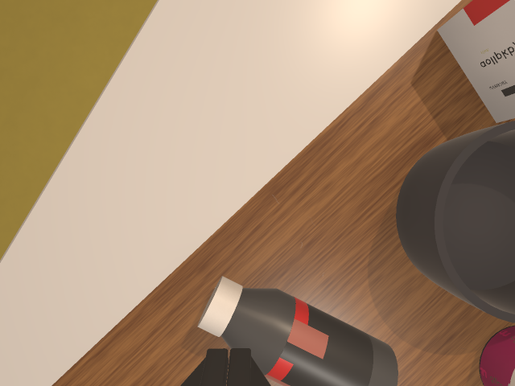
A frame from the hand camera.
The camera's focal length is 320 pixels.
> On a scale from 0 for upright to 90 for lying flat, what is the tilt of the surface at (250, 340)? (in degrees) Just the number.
65
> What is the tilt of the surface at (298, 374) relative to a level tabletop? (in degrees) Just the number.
15
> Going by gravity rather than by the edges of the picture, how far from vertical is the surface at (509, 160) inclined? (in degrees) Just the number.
90
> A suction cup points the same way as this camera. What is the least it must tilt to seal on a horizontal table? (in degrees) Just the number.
2
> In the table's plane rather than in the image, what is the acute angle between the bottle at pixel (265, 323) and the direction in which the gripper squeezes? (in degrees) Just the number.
28
